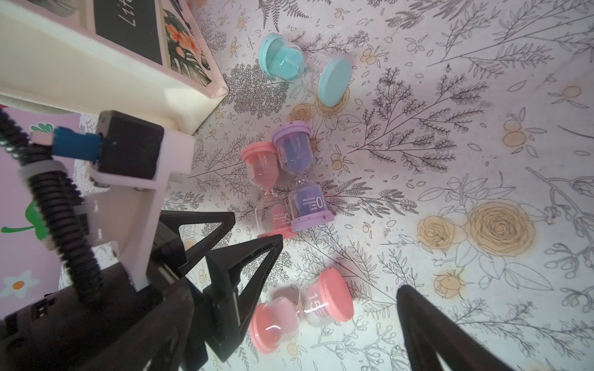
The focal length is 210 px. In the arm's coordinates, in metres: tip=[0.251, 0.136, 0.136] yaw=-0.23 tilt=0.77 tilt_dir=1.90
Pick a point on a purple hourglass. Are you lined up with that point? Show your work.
Purple hourglass: pixel (310, 213)
Where the gripper would land if it went straight down: (354, 257)
Error right in the picture ≈ -0.030 m
Error up in the picture ≈ 0.039 m
Picture right, in the arm's axes = (cos(yaw), sin(yaw)) = (cos(-0.23), sin(-0.23)) = (0.974, -0.228)
Picture up, in the arm's axes = (-sin(yaw), cos(yaw)) = (0.228, 0.974)
Move = error right × picture right + error up × picture up = -0.030 × (0.974, -0.228) + 0.039 × (0.228, 0.974) = (-0.020, 0.045) m
Target = tip + move = (0.251, 0.136) + (-0.020, 0.045) = (0.231, 0.181) m
Distance to move = √((-0.020)² + 0.045²) = 0.049 m
Lined up (within 0.02 m)? 0.049 ≥ 0.02, so no
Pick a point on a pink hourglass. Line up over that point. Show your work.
Pink hourglass: pixel (258, 155)
Where the gripper would land if it went straight down: (354, 257)
Error right in the picture ≈ -0.092 m
Error up in the picture ≈ 0.100 m
Picture right, in the arm's axes = (cos(yaw), sin(yaw)) = (cos(-0.23), sin(-0.23)) = (0.974, -0.228)
Picture up, in the arm's axes = (-sin(yaw), cos(yaw)) = (0.228, 0.974)
Move = error right × picture right + error up × picture up = -0.092 × (0.974, -0.228) + 0.100 × (0.228, 0.974) = (-0.067, 0.118) m
Target = tip + move = (0.251, 0.136) + (-0.067, 0.118) = (0.184, 0.254) m
Distance to move = √((-0.067)² + 0.118²) = 0.136 m
Lined up before moving (within 0.02 m)? 0.136 ≥ 0.02, so no
